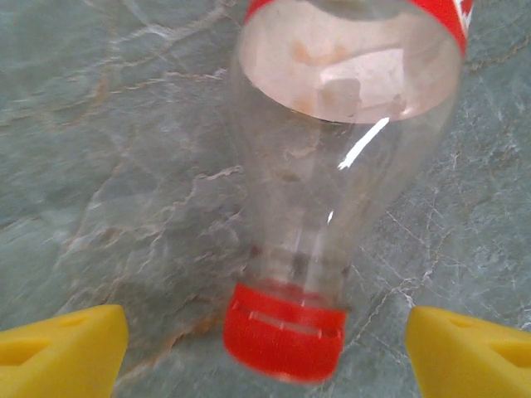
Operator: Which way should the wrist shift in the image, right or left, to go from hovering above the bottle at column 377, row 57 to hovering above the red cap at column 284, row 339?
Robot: Left.
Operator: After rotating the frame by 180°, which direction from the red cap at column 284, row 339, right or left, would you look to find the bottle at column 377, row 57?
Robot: Left.
